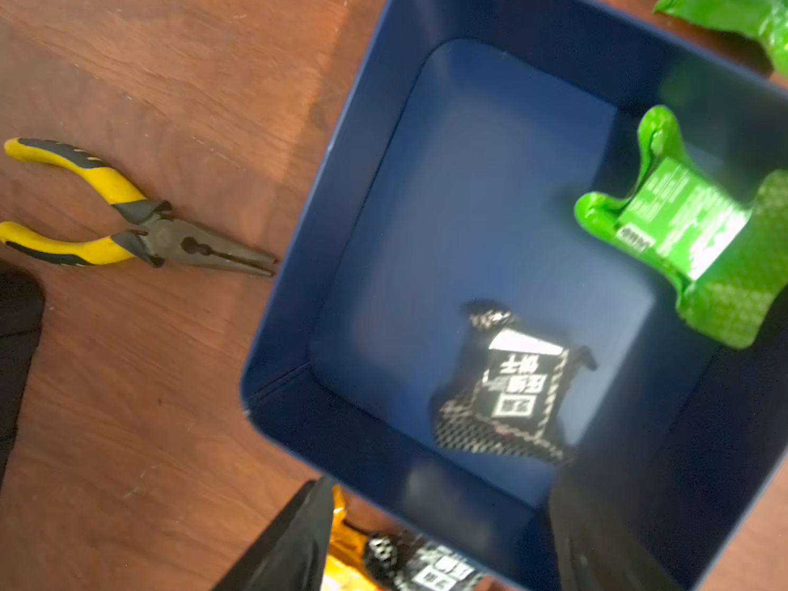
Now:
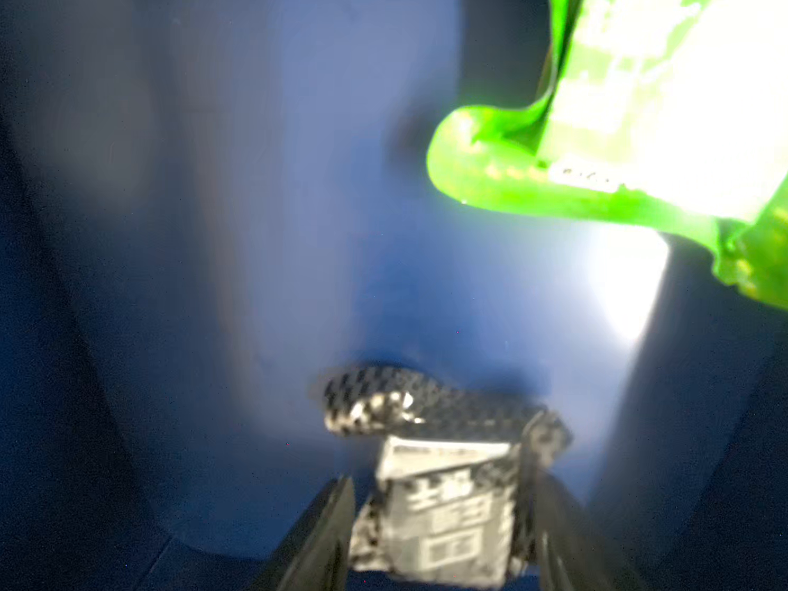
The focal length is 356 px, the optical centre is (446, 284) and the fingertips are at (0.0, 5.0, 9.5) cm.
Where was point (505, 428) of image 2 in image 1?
[561, 344]
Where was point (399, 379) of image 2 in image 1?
[509, 311]
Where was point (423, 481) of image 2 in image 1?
[512, 356]
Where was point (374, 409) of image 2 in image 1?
[494, 319]
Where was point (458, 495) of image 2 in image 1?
[528, 370]
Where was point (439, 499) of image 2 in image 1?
[517, 369]
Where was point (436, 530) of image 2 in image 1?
[510, 390]
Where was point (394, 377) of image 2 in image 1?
[507, 309]
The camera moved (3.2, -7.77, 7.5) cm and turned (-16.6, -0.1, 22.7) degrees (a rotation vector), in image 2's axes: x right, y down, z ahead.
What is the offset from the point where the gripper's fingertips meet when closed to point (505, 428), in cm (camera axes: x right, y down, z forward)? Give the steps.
Match in image 1: (561, 344)
Lens distortion: small
With the camera's turn undone = (561, 344) rotated by (16.6, 0.1, -22.7) degrees = (557, 193)
Parallax in y = 193 - 428 = -235 px
Pixels from centre = 193 - 284 = -91 px
Depth = (focal length · move down - pixels from centre · move ahead) / parallax = (356 · (-7.77) - (-91) · 7.5) / (-235) = (-2766.12 - (-682.5)) / (-235) = -2083.62 / (-235) = 8.9 cm
Right of the camera ≈ 1.5 cm
Down from the camera ≈ 3.4 cm
Offset = (right, down, depth) - fingertips = (1.5, 3.4, 8.9) - (0.0, 5.0, 9.5) = (1.5, -1.6, -0.6) cm
Between the fingers? maybe
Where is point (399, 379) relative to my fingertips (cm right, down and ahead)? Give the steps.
Match in image 1: (509, 311)
Lens distortion: small
With the camera's turn undone = (509, 311) rotated by (16.6, 0.1, -22.7) degrees = (497, 182)
Parallax in y = 182 - 379 = -197 px
Pixels from centre = 182 - 284 = -102 px
Depth = (focal length · move down - pixels from centre · move ahead) / parallax = (356 · (-7.77) - (-102) · 7.5) / (-197) = (-2766.12 - (-765)) / (-197) = -2001.12 / (-197) = 10.2 cm
Right of the camera ≈ -1.3 cm
Down from the camera ≈ 2.5 cm
Offset = (right, down, depth) - fingertips = (-1.3, 2.5, 10.2) - (0.0, 5.0, 9.5) = (-1.3, -2.5, 0.7) cm
Between the fingers? no
